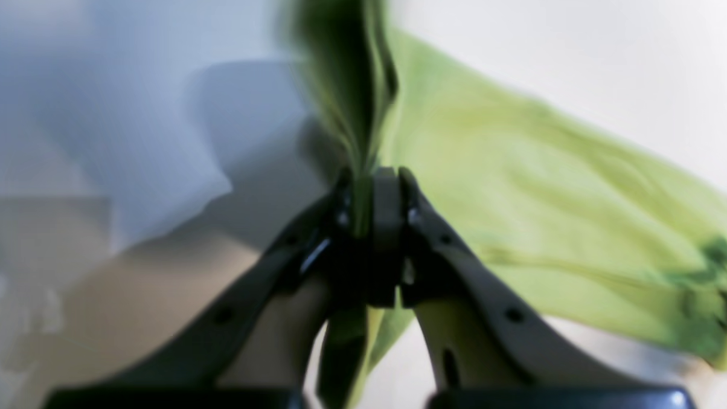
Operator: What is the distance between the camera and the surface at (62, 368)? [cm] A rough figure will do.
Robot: 17 cm.
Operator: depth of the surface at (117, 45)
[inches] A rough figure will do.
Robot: 6 in.
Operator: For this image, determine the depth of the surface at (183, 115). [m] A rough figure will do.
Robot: 0.17 m.
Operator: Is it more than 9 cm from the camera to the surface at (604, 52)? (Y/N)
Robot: Y.
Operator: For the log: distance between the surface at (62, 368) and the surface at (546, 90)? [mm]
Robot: 323 mm.
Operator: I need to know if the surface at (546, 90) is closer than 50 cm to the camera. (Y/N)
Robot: Y.
